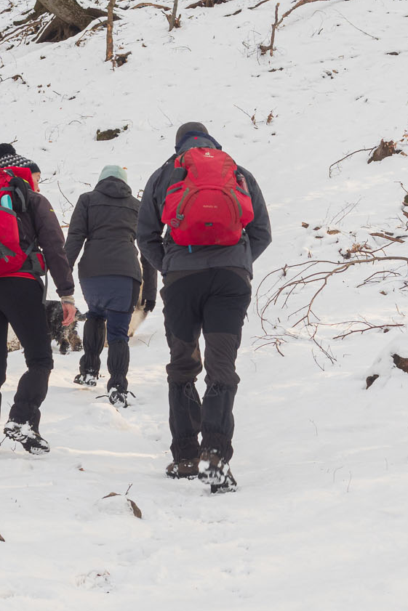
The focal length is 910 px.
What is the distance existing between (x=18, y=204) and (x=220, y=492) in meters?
1.93

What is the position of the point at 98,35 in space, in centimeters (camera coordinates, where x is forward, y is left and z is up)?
(1414, 168, 427)

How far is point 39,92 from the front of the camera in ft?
43.7

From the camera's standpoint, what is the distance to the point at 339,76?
1167 cm

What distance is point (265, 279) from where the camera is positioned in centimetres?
855

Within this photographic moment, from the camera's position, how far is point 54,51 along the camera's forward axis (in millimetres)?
14339

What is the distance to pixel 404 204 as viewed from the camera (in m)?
8.66

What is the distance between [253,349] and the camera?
284 inches

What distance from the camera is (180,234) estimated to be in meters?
4.90

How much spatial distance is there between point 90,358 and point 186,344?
2140 mm

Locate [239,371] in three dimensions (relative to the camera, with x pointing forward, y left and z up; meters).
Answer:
(6.91, -0.27, -0.48)

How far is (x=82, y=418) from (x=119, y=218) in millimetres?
1557

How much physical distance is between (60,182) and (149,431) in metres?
5.76

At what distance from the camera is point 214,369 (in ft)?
16.4

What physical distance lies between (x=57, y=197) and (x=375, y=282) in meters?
4.61

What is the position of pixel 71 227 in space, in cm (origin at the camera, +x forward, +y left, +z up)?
(686, 98, 59)

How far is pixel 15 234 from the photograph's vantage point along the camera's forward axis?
16.5ft
